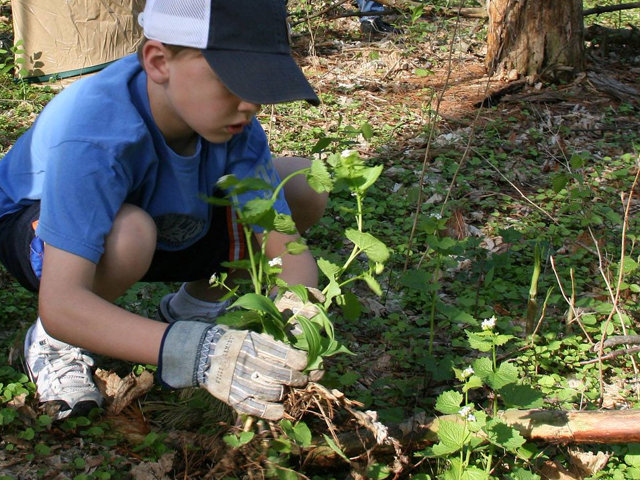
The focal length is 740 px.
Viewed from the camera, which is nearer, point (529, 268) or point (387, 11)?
point (529, 268)

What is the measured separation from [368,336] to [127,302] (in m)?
0.87

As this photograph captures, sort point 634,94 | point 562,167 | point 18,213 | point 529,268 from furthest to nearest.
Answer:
point 634,94
point 562,167
point 529,268
point 18,213

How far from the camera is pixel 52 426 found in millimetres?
2069

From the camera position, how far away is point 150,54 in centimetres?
182

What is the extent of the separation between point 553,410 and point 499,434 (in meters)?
0.28

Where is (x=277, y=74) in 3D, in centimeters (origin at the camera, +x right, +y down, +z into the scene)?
(-10, -39, 176)

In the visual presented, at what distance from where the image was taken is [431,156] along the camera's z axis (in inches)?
161

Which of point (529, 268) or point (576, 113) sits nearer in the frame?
point (529, 268)

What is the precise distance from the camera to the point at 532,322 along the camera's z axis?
251 centimetres

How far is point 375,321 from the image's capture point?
2.70 metres

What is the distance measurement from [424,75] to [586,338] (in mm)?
2363

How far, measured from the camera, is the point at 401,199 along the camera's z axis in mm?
3601

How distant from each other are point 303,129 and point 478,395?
2273 mm

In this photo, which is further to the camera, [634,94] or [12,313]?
[634,94]

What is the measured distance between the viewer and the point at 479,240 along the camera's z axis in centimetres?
318

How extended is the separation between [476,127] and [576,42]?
1100 mm

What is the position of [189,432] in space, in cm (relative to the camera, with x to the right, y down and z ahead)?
(-36, 53, 206)

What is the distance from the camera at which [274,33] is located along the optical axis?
5.91 ft

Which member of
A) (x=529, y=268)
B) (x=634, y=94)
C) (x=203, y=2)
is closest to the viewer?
(x=203, y=2)

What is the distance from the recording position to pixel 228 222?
7.60ft

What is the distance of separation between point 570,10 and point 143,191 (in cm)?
374

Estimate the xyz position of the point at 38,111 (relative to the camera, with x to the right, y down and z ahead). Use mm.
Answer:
(-1576, -722, 4141)
